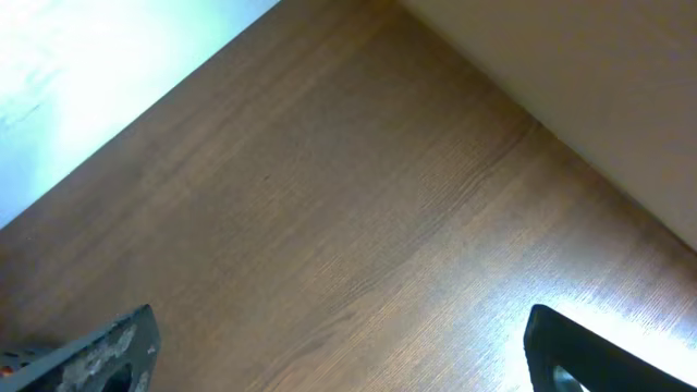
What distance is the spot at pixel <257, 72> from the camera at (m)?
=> 0.535 m.
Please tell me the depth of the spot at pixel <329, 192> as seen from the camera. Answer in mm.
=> 489 mm.
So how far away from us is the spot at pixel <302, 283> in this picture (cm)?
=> 46.2 cm.
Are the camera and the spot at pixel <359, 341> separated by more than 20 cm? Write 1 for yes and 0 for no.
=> 1
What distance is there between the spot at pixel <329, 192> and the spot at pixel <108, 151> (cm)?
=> 33.1 cm.
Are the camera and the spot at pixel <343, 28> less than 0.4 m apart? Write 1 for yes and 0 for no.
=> 0
